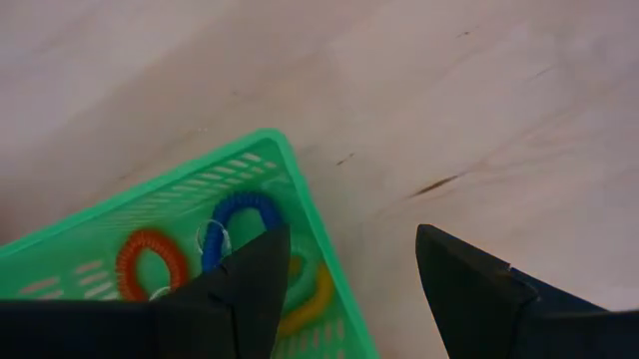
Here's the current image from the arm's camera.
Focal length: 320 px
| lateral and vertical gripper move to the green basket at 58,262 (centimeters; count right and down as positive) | -15, 4 |
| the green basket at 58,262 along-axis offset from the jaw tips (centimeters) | 4 |
